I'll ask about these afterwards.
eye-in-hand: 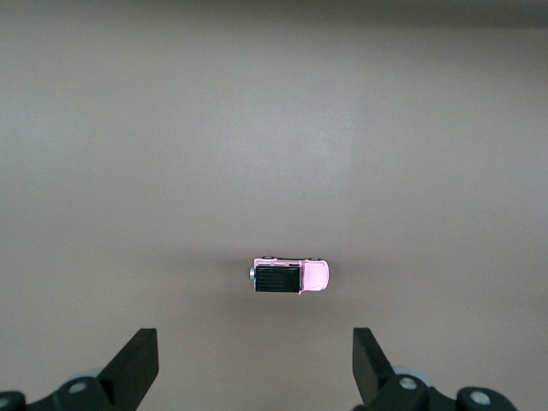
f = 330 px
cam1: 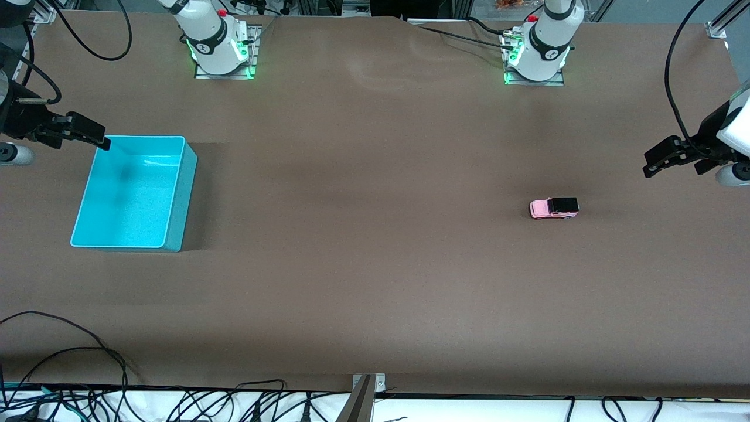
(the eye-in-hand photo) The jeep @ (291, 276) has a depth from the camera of 52.8 cm.
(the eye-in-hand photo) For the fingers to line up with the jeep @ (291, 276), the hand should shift 3.3 cm right.
